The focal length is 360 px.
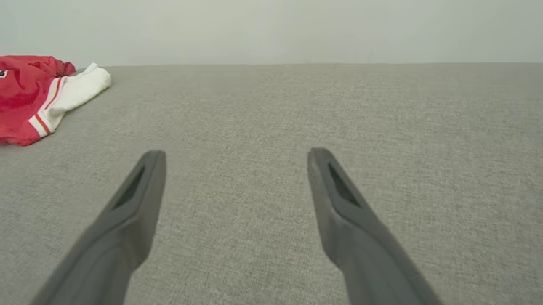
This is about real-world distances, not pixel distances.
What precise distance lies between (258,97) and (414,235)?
0.688ft

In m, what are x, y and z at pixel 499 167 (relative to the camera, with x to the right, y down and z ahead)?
(0.142, 0.009, 0.227)

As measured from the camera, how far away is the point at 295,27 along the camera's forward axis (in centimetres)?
59.7

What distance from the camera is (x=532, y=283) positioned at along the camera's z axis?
0.17 m

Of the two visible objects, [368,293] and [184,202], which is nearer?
[368,293]

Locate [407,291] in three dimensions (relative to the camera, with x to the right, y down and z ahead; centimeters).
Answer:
(2.5, 2.6, 6.7)

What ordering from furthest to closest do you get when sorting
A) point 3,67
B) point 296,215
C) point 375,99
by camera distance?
point 3,67
point 375,99
point 296,215

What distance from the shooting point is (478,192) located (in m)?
0.21

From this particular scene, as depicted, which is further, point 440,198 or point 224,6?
point 224,6

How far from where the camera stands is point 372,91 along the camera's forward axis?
34.0 cm

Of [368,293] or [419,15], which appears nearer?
[368,293]

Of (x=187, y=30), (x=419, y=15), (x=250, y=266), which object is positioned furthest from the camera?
(x=187, y=30)

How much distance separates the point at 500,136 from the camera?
0.826 ft

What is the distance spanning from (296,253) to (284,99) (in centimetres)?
18.1

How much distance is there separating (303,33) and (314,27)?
0.02 meters

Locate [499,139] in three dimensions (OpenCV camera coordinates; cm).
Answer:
(15.6, -0.9, 24.9)

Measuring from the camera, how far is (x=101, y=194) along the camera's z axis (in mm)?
267

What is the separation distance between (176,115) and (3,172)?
17.4 centimetres

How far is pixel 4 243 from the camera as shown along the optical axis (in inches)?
9.73

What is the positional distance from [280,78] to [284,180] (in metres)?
0.18

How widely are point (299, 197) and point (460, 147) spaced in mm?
116

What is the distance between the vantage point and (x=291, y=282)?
0.615 feet

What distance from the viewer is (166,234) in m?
0.23
